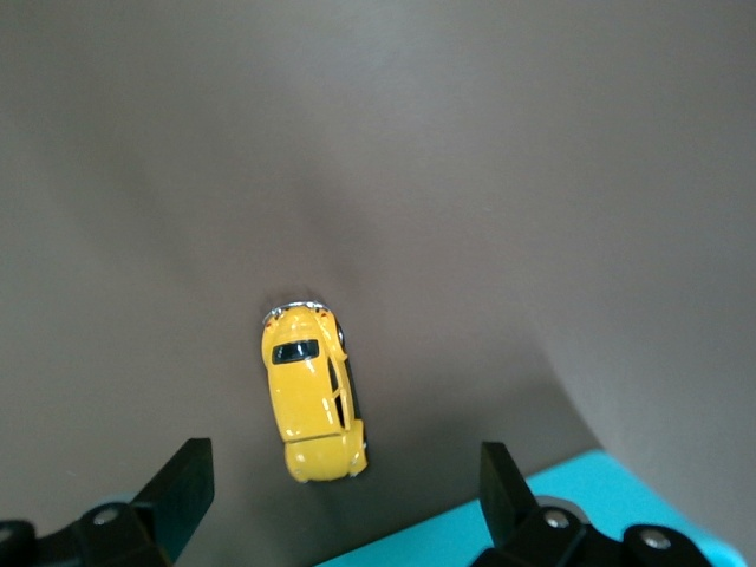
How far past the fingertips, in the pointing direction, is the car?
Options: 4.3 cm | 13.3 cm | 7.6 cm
7.6 cm
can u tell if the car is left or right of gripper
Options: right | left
left
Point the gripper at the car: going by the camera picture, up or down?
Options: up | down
up
